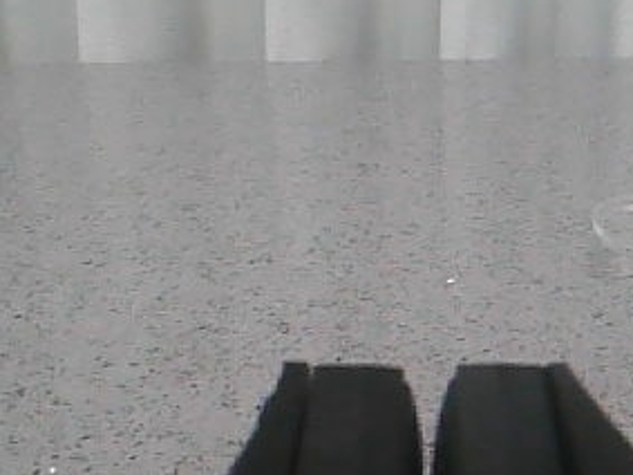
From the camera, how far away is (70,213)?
0.511 meters

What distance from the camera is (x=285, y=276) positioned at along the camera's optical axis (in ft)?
1.415

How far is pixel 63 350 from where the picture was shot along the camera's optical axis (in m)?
0.382

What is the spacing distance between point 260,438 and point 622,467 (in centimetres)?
3.2

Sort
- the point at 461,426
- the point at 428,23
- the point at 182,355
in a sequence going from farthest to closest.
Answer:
the point at 428,23 > the point at 182,355 > the point at 461,426

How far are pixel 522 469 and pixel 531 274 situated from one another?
0.331 metres

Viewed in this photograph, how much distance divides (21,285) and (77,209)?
8.5 centimetres

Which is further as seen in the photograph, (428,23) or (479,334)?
(428,23)

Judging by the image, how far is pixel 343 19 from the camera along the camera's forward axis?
797mm

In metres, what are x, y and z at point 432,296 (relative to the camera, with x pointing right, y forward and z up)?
(0.043, 0.407, -0.022)

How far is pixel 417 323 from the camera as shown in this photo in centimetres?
38.6

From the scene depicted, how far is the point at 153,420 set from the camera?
336 mm

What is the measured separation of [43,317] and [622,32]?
0.525 m

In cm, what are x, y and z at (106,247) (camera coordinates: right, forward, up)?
(-8.6, 46.8, -0.4)

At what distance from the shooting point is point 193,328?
39.3cm

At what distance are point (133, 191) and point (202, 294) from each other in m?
0.131

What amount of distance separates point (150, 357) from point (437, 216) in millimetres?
164

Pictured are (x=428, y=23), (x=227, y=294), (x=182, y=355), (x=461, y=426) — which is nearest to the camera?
(x=461, y=426)

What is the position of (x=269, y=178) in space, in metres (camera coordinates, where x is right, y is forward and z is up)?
(-0.023, 0.548, 0.030)

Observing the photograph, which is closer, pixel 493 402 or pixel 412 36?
pixel 493 402

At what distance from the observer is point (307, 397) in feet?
0.353

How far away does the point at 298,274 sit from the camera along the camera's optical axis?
1.421ft
